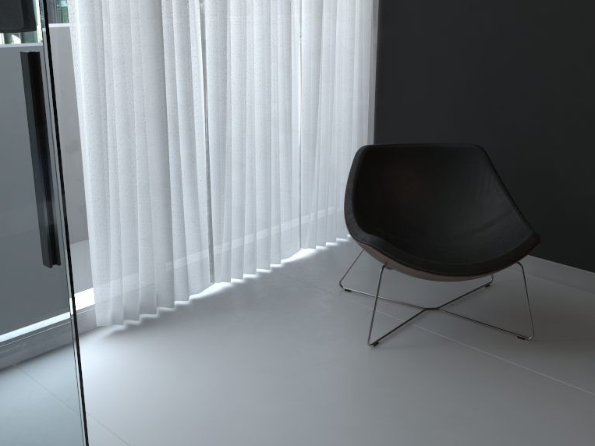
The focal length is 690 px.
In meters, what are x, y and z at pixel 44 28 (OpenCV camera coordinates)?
(-0.47, -0.36, 1.26)

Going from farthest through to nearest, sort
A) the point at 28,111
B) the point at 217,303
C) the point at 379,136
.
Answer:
the point at 379,136, the point at 217,303, the point at 28,111

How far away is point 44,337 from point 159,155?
5.13 feet

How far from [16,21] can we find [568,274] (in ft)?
9.37

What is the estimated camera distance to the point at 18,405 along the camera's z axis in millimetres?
1407

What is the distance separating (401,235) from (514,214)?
49 cm

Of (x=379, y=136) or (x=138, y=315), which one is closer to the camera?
(x=138, y=315)

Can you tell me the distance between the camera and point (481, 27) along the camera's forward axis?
132 inches

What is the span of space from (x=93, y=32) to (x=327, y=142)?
1474 mm

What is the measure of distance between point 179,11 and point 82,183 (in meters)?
0.81

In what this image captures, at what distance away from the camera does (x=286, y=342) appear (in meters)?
2.84

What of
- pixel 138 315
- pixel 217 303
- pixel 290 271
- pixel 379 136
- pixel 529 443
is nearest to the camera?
pixel 529 443

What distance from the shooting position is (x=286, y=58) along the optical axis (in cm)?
327

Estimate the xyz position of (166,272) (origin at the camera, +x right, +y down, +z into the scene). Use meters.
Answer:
(-0.58, 0.22, 3.06)

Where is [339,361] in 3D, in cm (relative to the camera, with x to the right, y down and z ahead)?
(16, 53, 270)

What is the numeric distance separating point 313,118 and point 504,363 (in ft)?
5.03

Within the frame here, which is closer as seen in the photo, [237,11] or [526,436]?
[526,436]

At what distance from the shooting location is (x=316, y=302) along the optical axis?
3193 millimetres

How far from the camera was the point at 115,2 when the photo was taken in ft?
8.51

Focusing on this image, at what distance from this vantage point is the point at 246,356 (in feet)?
8.96

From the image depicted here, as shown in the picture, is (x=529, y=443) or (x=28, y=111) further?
(x=529, y=443)

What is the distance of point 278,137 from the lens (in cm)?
337

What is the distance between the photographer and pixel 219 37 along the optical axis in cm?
295
